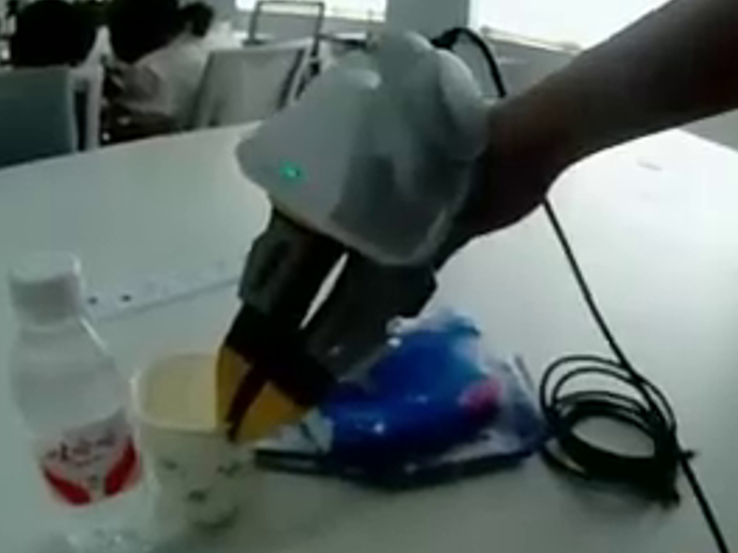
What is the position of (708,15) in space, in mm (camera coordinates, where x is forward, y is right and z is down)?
(208, 146, -113)

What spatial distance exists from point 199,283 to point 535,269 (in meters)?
0.34

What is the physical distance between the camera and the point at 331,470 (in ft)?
1.19

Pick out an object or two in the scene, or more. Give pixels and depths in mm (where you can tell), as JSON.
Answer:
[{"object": "paper cup", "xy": [191, 434], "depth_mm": 285}, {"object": "water bottle", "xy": [76, 420]}]

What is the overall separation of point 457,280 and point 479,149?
37.1cm

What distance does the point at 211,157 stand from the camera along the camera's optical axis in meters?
0.89

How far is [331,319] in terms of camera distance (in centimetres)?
27.3

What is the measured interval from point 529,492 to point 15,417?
0.37 meters

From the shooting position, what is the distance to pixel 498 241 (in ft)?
2.16

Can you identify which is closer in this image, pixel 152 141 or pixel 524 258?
pixel 524 258

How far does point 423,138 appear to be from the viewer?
7.93 inches

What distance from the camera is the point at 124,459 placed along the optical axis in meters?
0.26

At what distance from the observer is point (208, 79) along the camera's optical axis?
1.49 metres

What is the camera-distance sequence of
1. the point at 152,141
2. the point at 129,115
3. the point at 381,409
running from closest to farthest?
the point at 381,409 < the point at 152,141 < the point at 129,115

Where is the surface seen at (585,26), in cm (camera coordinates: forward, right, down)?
(245.0, 100.0, -115.9)

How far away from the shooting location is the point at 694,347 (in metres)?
0.49

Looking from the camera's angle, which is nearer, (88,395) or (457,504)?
(88,395)

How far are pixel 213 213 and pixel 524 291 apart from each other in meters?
0.38
